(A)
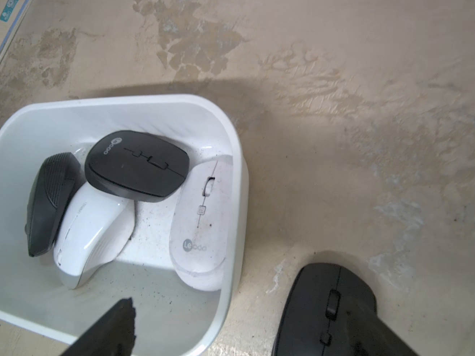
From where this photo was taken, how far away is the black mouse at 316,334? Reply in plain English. I'd estimate 15.9 centimetres.
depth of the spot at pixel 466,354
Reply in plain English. It's about 15.6 centimetres away.
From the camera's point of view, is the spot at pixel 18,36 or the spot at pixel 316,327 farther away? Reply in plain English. That's the spot at pixel 18,36.
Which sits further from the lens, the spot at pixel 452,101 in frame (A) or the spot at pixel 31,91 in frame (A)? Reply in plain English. The spot at pixel 31,91 in frame (A) is the more distant one.
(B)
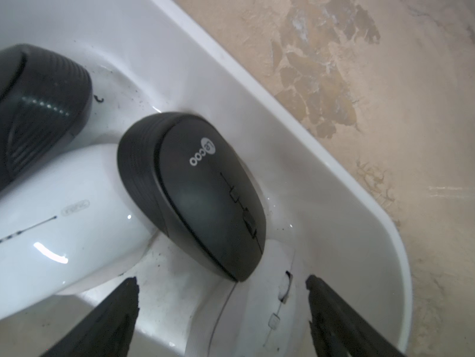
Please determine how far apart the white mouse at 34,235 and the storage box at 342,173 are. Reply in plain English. approx 14.2 centimetres
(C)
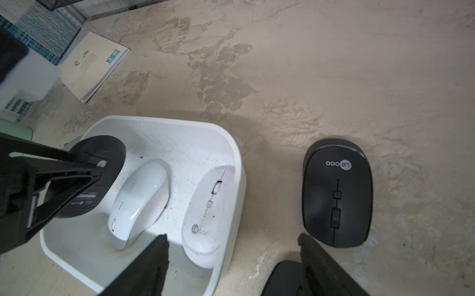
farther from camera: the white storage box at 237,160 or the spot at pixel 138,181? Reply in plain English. My answer is the spot at pixel 138,181.
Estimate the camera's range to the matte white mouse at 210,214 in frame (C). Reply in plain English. I'd say 18.6 centimetres.
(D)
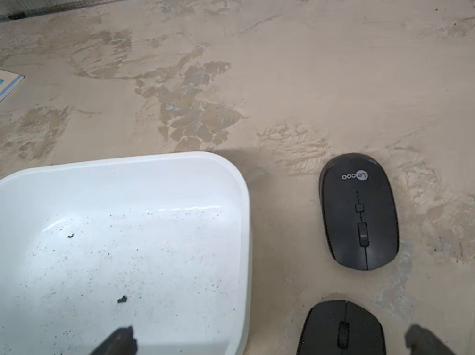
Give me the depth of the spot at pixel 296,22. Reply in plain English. That's 43.0 centimetres.
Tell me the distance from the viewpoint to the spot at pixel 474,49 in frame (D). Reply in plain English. Looks like 33.0 centimetres.
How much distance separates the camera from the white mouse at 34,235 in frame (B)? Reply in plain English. Close to 8.2 centimetres.
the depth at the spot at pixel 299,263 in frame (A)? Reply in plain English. The camera is 19.5 centimetres from the spot at pixel 299,263 in frame (A).
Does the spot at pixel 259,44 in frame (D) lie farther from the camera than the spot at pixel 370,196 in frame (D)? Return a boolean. true
